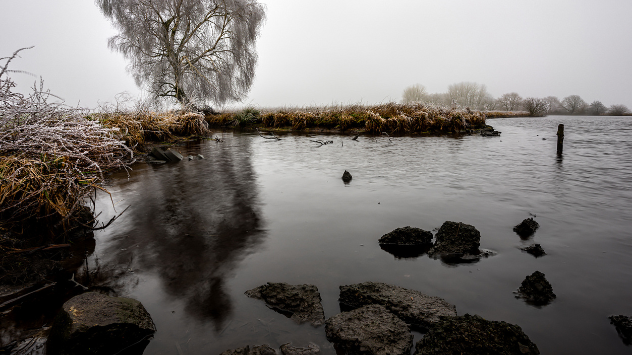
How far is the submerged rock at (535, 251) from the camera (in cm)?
259.2
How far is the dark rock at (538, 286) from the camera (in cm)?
198.7
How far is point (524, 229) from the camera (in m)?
3.021
